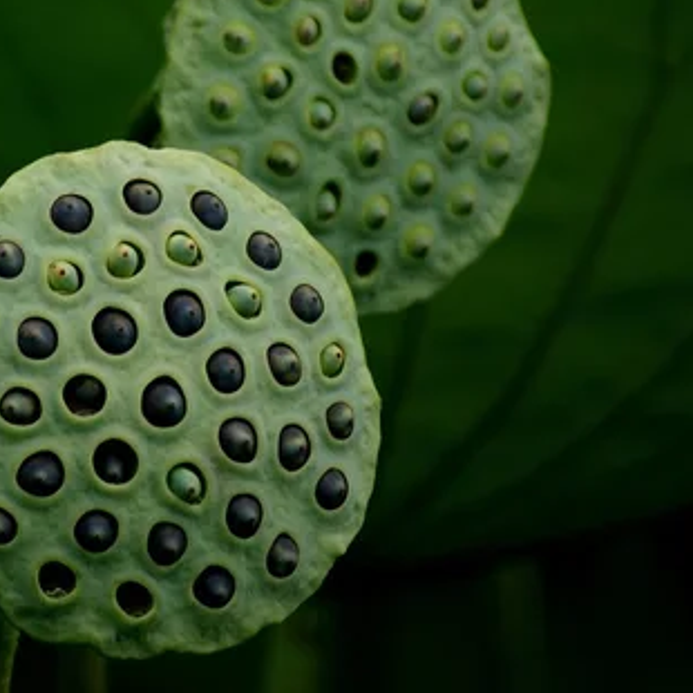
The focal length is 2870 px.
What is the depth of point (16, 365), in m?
0.602
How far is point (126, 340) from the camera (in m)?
0.606
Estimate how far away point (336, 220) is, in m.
0.693
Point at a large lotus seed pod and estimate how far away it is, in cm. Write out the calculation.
Location: (133, 403)
Edge pixels: (48, 157), (217, 644)
Span in pixels = sqrt((217 - 48)^2 + (644 - 157)^2) = 515 px
Physical span ≈ 11.0 cm
Depth = focal length * physical span / span in pixels = 2870 * 11.0 / 515 = 61.3 cm
